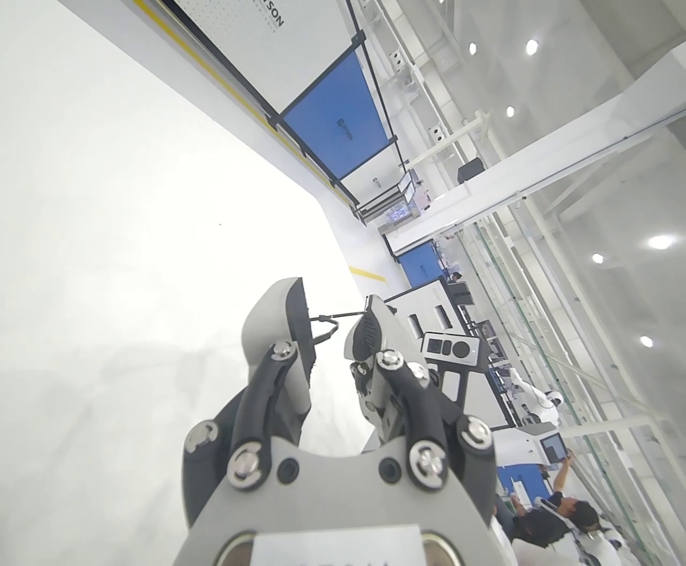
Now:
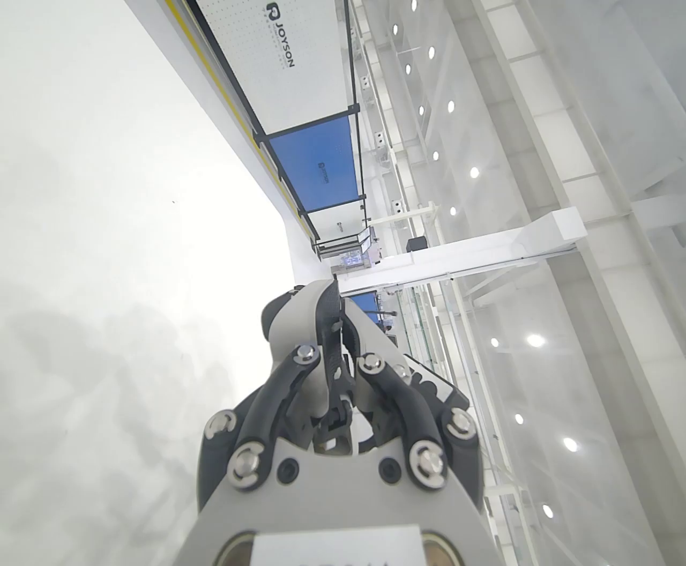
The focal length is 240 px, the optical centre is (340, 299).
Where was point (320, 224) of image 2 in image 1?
[355, 188]
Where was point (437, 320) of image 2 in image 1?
[513, 252]
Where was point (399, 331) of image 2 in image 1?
[468, 275]
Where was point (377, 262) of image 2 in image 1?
[427, 208]
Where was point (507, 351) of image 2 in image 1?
[617, 265]
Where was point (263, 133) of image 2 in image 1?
[276, 114]
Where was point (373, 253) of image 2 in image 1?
[420, 198]
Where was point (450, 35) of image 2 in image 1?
out of view
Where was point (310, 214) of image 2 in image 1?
[343, 181]
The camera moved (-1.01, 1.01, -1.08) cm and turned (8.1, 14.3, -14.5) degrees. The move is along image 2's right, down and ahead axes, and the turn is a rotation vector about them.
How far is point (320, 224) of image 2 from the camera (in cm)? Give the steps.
Match in image 1: (355, 188)
Lens distortion: small
Without the rotation = (355, 188) rotated by (-8.1, -14.3, 14.5) degrees = (318, 226)
Disparity in x = 318 - 320 = -2 px, too small to triangulate
Depth by eye ≈ 354.1 cm
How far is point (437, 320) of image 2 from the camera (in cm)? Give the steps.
Match in image 1: (513, 252)
Lens distortion: small
Without the rotation = (513, 252) rotated by (-8.1, -14.3, 14.5) degrees = (435, 322)
Disparity in x = 435 - 437 = -2 px, too small to triangulate
Depth by eye ≈ 562.6 cm
